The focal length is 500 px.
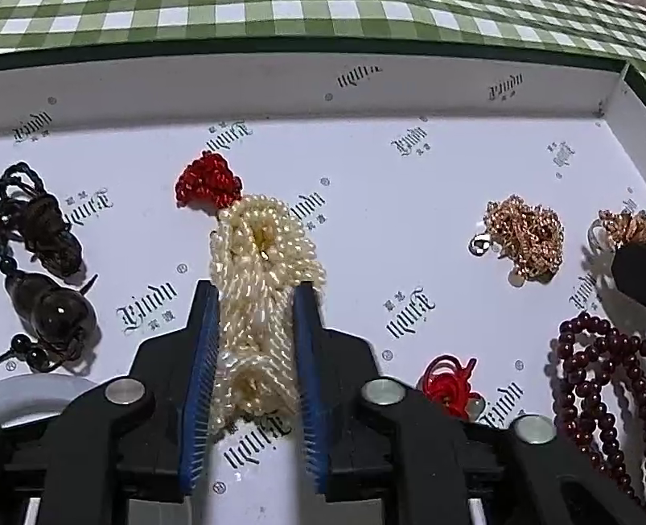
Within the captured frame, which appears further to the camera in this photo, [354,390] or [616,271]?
[616,271]

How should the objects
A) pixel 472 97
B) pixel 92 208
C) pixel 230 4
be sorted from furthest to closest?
pixel 230 4 > pixel 472 97 > pixel 92 208

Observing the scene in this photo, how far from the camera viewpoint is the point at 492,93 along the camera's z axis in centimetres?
20.5

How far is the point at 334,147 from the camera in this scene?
0.604 ft

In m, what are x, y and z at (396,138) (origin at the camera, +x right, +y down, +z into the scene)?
(0.030, -0.049, 0.193)

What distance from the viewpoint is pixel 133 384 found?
0.078m

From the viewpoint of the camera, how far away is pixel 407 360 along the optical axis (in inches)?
5.66

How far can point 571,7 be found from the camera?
36.8 centimetres

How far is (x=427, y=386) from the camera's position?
134mm

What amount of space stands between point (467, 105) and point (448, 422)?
16.6cm

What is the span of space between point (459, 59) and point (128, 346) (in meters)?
0.164

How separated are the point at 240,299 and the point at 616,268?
0.129m

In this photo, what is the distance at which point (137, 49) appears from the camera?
0.497ft

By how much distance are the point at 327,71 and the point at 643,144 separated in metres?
0.166

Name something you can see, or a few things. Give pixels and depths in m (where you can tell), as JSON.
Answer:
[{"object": "shallow white box", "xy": [611, 107], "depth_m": 0.224}, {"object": "dark bead string", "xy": [627, 381]}, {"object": "black pendant", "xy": [58, 313], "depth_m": 0.119}, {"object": "pearl strand", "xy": [265, 268]}]

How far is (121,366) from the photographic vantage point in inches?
4.98

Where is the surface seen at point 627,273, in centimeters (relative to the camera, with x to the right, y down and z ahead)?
(10.7, 0.8, 15.1)

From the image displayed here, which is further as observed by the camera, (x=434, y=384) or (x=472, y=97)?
(x=472, y=97)
